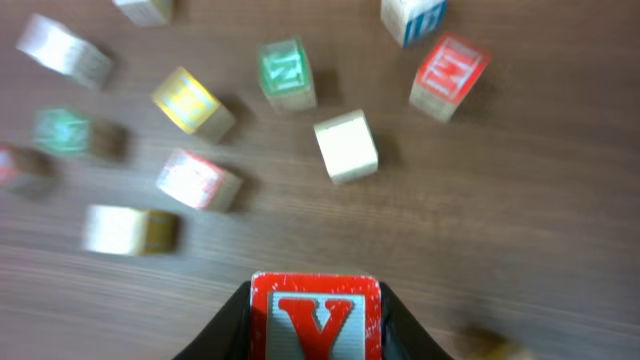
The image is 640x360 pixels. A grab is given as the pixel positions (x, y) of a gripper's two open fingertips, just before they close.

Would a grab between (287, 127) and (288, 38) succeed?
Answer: Yes

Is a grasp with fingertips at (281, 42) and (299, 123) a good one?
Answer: Yes

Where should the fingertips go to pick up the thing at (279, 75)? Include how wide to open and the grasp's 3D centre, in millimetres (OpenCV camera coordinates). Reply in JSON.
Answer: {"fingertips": [[254, 90], [328, 73]], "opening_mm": 55, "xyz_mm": [-18, -69, 231]}

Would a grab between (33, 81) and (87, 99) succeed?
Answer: No

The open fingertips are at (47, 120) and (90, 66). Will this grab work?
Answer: No

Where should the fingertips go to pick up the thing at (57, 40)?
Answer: [[76, 92], [79, 31]]

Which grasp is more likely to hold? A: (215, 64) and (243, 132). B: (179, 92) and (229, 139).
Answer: B

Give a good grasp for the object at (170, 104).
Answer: [[169, 147], [231, 76]]

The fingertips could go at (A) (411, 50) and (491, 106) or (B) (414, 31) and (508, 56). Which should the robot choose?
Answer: A

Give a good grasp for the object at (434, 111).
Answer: [[407, 67], [478, 108]]

